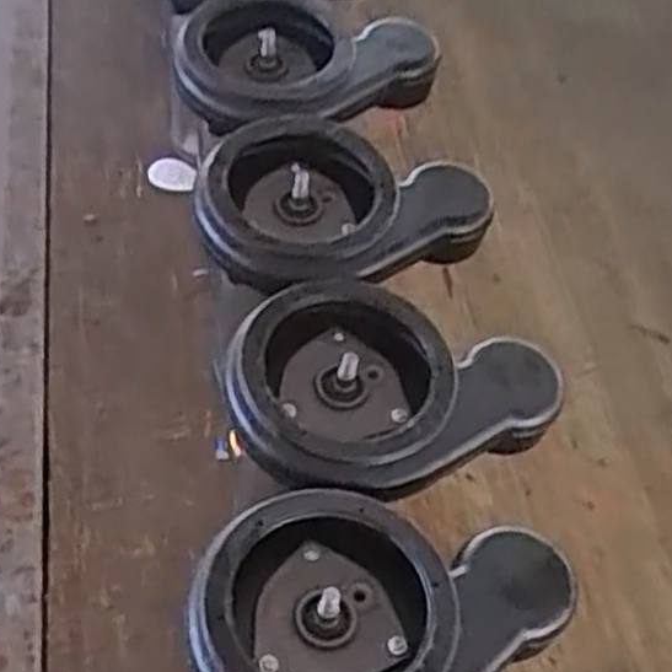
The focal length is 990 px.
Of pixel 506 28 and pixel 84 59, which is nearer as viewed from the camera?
pixel 84 59

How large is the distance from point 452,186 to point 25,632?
0.37 metres

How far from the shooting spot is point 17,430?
659 millimetres

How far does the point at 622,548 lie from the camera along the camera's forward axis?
66.9 centimetres

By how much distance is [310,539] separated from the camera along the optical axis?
0.45 metres

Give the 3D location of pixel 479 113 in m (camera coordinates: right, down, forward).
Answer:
(0.130, -0.202, 0.927)

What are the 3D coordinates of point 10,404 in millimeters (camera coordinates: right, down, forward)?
(-226, 48, 670)

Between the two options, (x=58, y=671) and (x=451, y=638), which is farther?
(x=58, y=671)

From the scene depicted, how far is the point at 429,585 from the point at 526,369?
140 mm

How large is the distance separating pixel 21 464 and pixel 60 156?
1.022 ft

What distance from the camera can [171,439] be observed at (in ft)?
2.20

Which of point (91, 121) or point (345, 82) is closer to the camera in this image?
point (345, 82)

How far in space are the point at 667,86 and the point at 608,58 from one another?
64 millimetres

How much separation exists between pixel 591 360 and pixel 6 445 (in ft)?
1.45

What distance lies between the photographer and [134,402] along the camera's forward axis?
0.69 m

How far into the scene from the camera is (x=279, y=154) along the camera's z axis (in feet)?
1.96

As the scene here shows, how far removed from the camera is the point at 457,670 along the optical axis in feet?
1.34

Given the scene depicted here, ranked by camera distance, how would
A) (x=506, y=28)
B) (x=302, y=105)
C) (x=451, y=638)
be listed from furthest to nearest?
(x=506, y=28) → (x=302, y=105) → (x=451, y=638)

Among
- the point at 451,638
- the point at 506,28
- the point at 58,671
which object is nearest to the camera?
the point at 451,638

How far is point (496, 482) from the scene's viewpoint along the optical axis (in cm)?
68.7

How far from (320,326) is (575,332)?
0.33m

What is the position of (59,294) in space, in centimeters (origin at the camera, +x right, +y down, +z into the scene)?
(-20.9, -3.2, 73.7)

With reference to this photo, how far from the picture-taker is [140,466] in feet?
2.16
